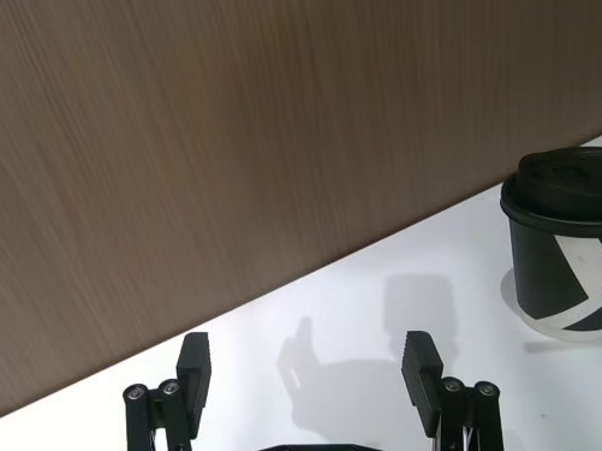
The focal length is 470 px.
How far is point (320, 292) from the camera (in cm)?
40.3
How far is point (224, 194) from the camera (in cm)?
36.9
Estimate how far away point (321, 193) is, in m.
0.409
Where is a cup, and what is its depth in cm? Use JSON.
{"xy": [585, 207], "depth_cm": 24.7}
